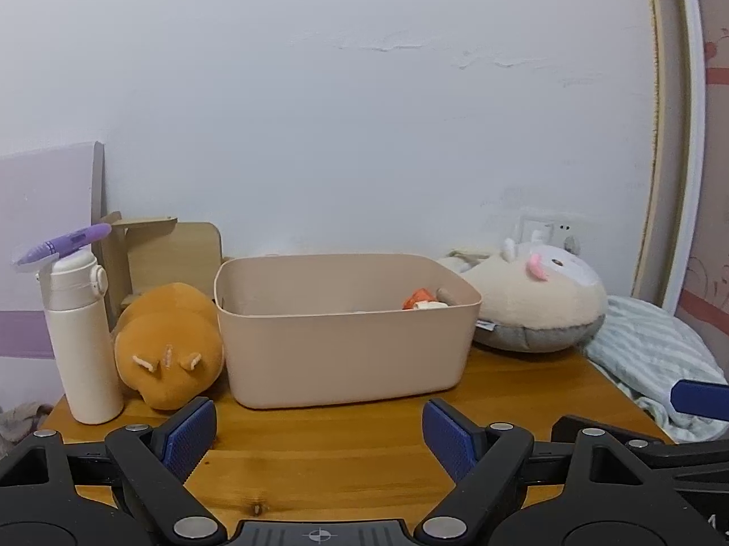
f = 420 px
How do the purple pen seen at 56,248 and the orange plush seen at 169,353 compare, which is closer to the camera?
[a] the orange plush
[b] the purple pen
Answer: [b] the purple pen
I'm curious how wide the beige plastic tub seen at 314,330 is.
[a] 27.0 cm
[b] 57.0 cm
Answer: [a] 27.0 cm
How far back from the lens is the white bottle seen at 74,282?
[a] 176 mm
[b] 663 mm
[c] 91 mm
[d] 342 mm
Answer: [d] 342 mm
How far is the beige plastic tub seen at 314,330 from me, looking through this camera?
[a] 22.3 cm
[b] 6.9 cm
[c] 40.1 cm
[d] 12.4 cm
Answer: [c] 40.1 cm
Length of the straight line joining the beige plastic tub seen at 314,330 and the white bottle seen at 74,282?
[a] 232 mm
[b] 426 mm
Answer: [a] 232 mm
